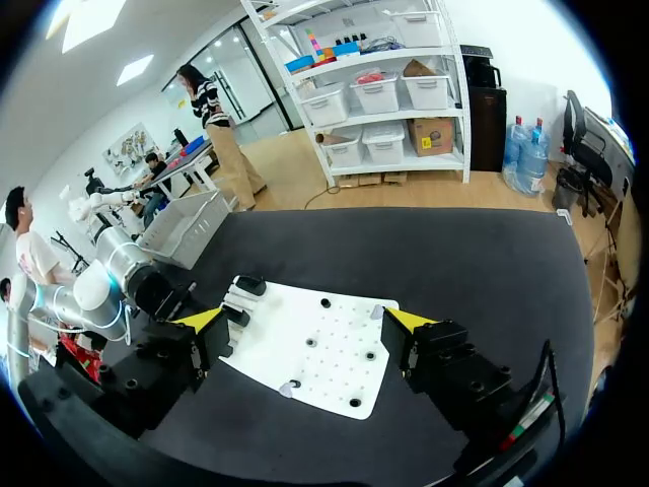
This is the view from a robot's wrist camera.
Input: The spot at x=407, y=370 or the board at pixel x=315, y=355, farther from camera?
Output: The board at pixel x=315, y=355
Input: Estimate, in the real 3D scene, the distance from the spot at x=407, y=370 to the board at pixel x=315, y=355. Round it.
Output: 8 inches
Input: What distance separates the spot at x=259, y=165 from the spot at x=222, y=126? Round it.
Output: 50 inches
Input: What's the camera's distance to the spot at x=214, y=276? Round it.
Output: 17 inches
Input: What is the distance between the camera and the spot at x=363, y=66? Round it.
Output: 49 inches
